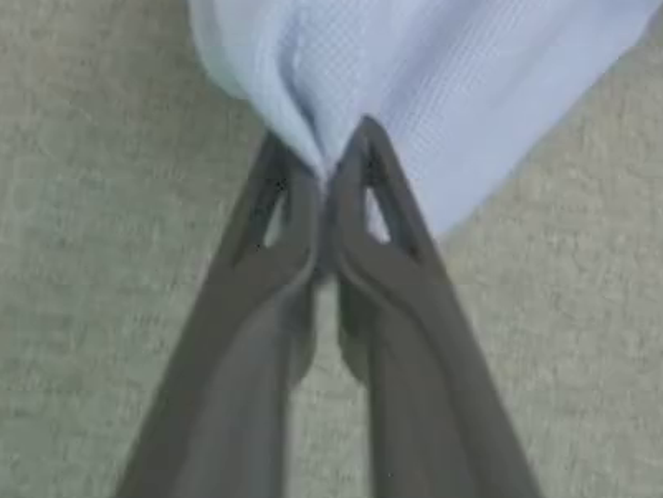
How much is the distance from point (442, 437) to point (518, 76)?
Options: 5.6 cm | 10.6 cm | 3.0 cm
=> 10.6 cm
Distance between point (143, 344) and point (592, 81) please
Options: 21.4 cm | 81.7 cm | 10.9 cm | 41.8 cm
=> 10.9 cm
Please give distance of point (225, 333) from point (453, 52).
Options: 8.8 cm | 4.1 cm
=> 8.8 cm
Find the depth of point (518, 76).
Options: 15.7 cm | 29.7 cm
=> 15.7 cm
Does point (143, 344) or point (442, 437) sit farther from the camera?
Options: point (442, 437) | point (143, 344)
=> point (143, 344)
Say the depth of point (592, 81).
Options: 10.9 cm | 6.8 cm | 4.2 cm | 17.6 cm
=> 17.6 cm
